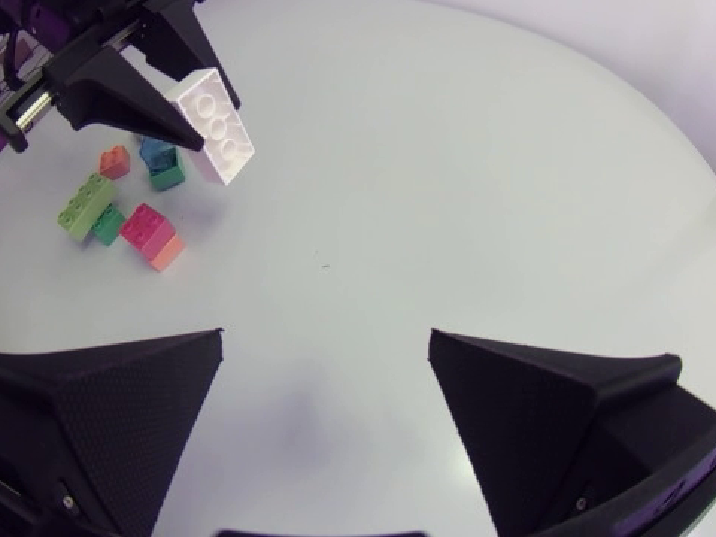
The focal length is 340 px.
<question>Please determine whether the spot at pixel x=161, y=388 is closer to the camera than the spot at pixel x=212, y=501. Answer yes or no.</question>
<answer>yes</answer>
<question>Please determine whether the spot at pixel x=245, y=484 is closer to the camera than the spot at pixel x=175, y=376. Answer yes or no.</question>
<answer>no</answer>
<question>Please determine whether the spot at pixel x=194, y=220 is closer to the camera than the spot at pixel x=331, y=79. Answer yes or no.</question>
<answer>yes</answer>
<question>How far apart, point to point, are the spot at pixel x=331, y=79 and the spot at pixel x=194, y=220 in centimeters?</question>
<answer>23.2 centimetres</answer>
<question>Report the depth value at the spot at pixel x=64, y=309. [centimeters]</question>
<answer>22.1 centimetres</answer>
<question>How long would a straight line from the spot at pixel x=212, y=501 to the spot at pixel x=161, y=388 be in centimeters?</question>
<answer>15.7 centimetres</answer>
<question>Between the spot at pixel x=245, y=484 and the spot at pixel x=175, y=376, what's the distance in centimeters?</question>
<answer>14.3 centimetres</answer>
